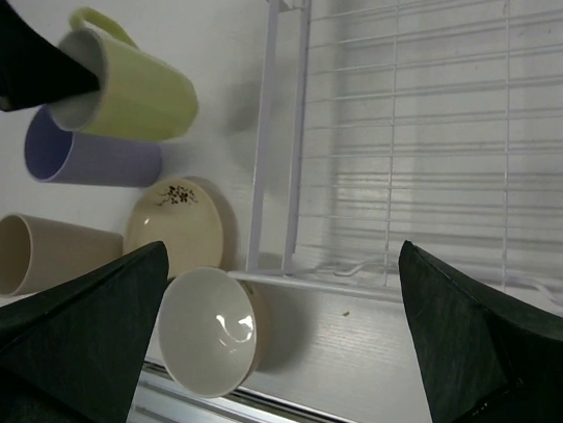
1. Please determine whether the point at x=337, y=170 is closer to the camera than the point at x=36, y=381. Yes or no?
no
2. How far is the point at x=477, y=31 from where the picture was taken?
about 13.6 inches
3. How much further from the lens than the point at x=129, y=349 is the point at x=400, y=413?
about 9.0 inches
